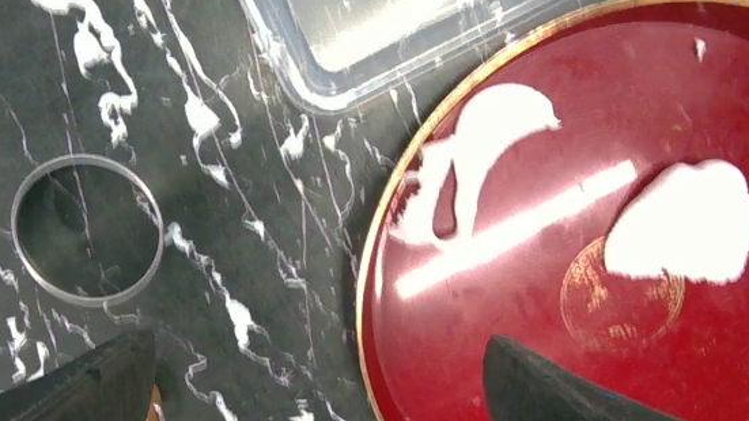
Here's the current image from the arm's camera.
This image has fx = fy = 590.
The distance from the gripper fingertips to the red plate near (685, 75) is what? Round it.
26 cm
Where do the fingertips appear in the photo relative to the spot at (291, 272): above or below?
below
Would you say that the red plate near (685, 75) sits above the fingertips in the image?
yes
